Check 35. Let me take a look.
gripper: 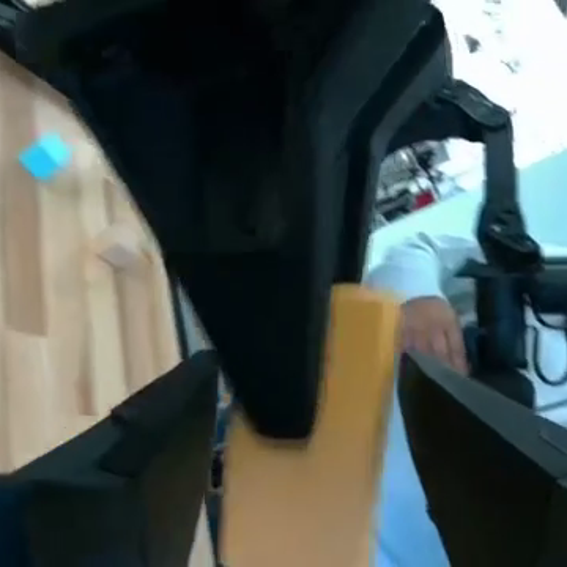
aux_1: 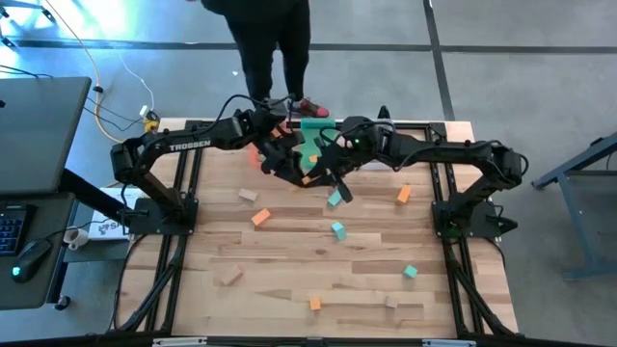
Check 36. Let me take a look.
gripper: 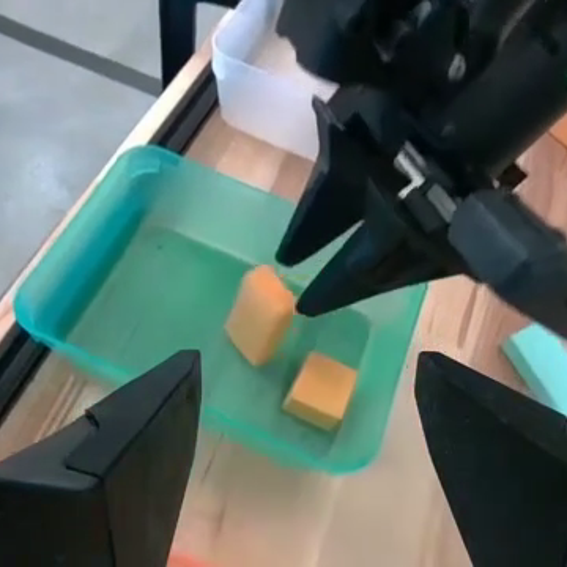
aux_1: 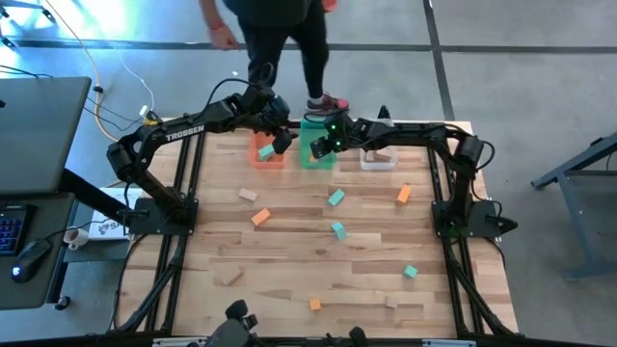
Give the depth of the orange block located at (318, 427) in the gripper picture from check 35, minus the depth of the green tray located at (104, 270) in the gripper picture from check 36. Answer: -21.8 centimetres.
